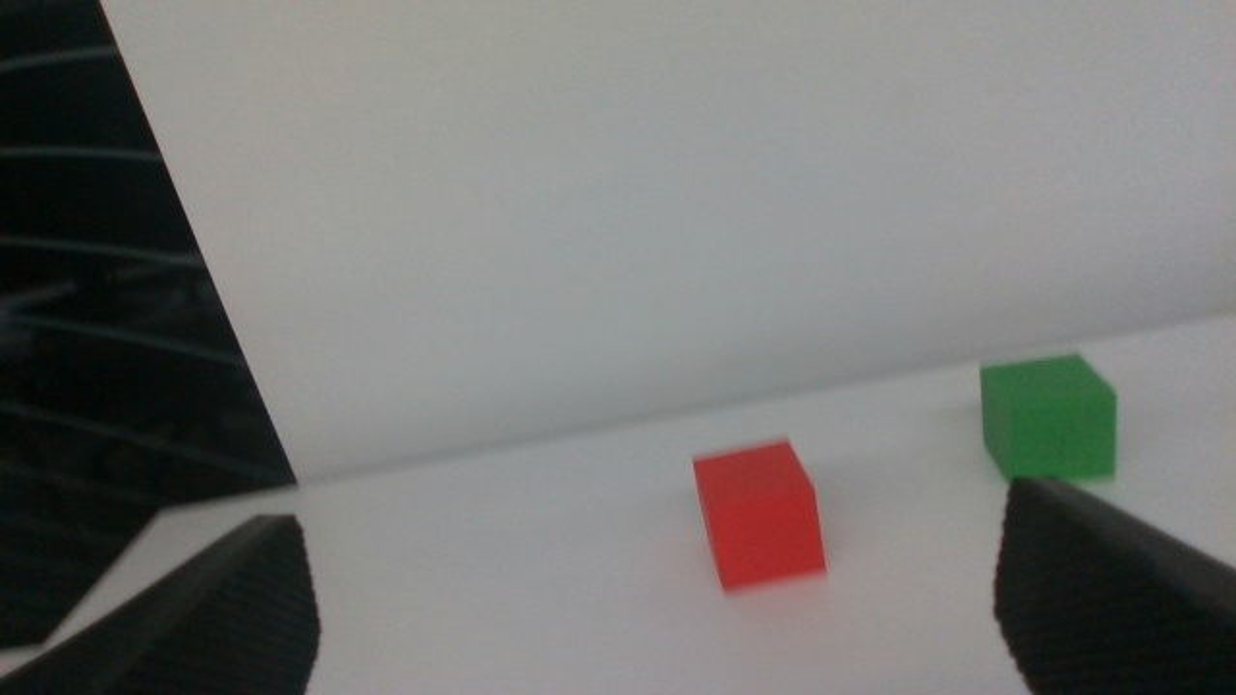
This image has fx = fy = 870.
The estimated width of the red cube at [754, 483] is 0.051 m.
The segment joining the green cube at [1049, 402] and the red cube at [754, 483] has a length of 0.154 m.
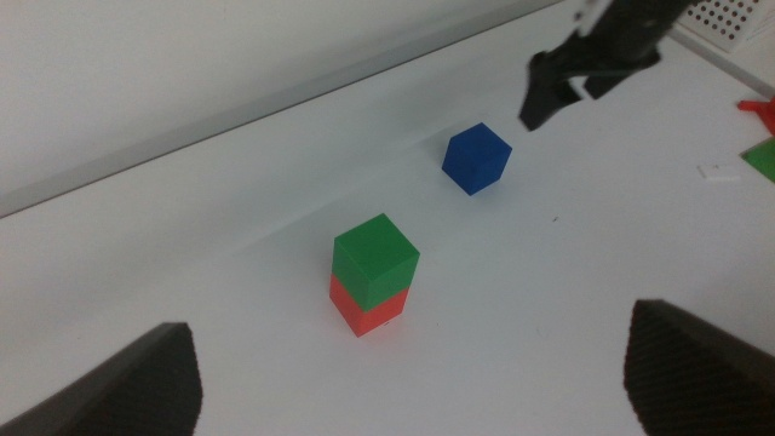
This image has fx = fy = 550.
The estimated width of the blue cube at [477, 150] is 0.071 m.
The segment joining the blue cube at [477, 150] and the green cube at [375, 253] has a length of 0.220 m.
